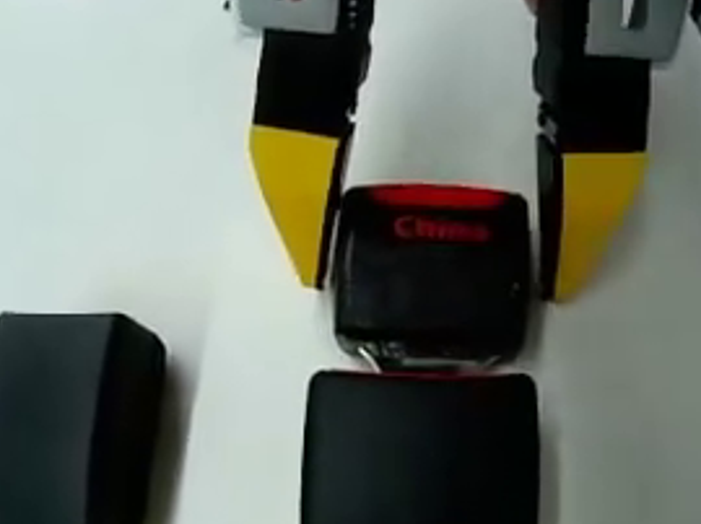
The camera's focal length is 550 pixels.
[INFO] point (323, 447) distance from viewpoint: 11cm
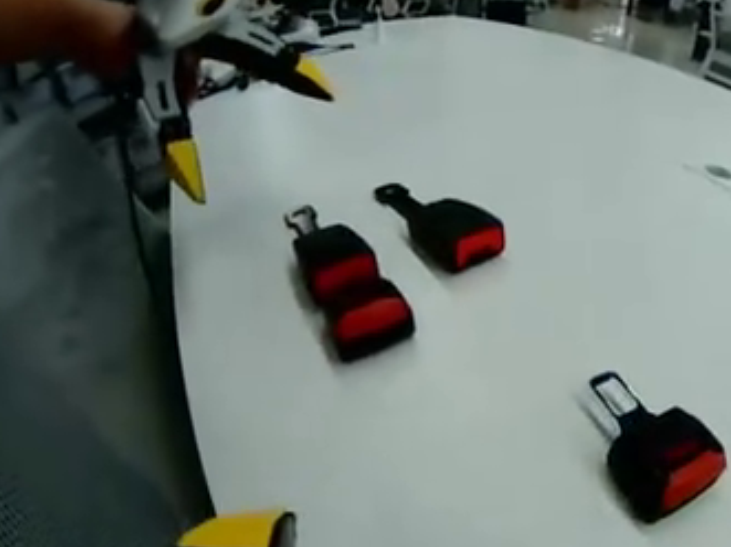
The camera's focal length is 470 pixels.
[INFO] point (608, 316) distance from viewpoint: 28cm
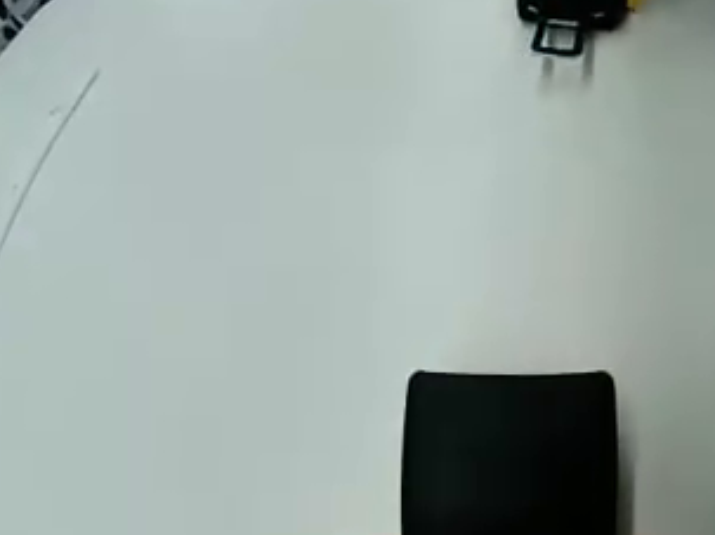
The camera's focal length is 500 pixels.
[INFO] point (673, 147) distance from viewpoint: 16cm
